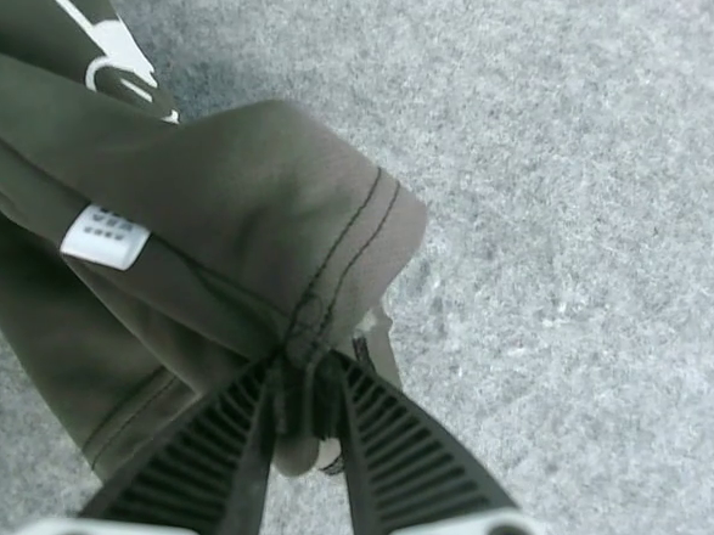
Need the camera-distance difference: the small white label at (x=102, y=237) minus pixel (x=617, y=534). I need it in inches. -3.6 in.
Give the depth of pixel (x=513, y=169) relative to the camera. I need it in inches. 9.8 in.
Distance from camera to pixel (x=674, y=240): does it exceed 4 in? Yes.
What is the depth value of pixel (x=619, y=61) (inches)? 10.3 in.
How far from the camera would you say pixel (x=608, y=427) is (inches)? 9.3 in.
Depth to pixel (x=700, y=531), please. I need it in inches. 9.2 in.
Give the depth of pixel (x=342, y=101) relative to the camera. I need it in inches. 9.7 in.
